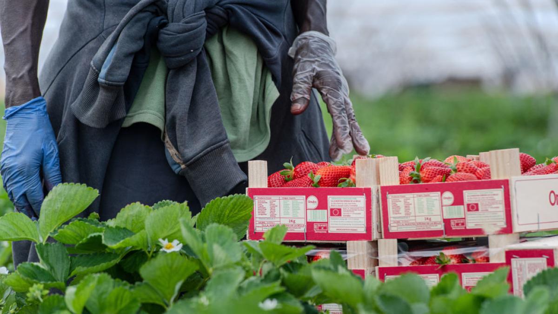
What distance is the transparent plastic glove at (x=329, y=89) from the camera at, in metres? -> 1.693 m.
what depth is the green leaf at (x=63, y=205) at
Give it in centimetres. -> 110.4 cm.
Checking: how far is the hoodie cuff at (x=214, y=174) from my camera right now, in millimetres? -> 1547 mm.
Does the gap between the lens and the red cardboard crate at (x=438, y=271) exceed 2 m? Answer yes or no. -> No.
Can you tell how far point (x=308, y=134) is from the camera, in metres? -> 1.785 m.
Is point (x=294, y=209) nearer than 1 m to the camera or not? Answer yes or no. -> No.
